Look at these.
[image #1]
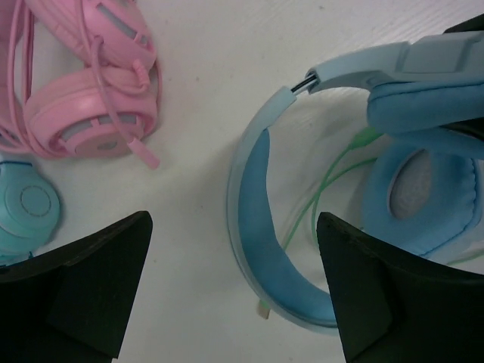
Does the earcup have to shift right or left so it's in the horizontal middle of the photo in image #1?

Right

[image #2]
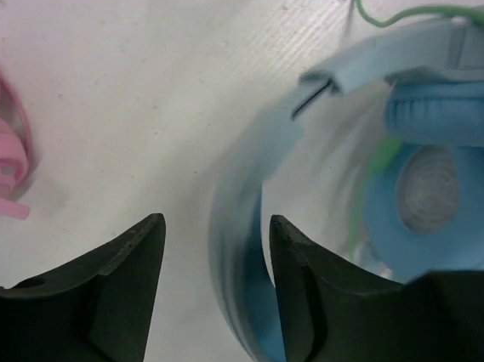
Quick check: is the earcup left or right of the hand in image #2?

Right

